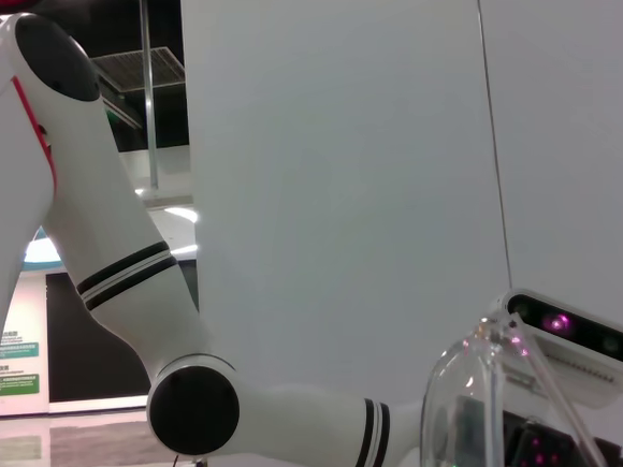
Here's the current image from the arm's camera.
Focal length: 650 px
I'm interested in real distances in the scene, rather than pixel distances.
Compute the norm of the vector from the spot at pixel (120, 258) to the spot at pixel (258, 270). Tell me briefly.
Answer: Best guess: 37.7 centimeters.
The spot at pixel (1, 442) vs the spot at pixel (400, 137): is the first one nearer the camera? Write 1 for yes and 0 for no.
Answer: 0
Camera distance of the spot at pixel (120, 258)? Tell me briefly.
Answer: About 43.9 centimeters.
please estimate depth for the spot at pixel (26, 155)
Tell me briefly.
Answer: Maybe 34.8 centimeters.
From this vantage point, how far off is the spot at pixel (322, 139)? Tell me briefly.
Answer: Approximately 82.1 centimeters.
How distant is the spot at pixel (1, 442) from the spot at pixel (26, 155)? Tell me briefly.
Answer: Straight line: 632.8 centimeters.
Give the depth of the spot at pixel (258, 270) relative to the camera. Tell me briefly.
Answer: 81.0 centimeters or so.
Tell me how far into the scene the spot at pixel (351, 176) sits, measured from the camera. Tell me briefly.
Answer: Depth: 81.0 centimeters.
